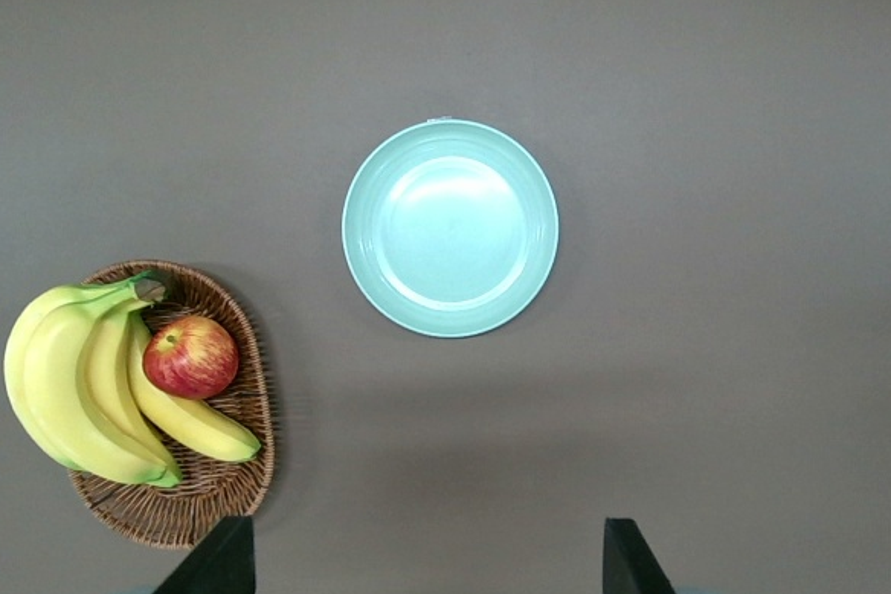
TCP advance needed to reach the plate at (449, 216):
16.0 in
the plate at (449, 216) offset above or below gripper aim (wrist camera):
Up: 4.4 in
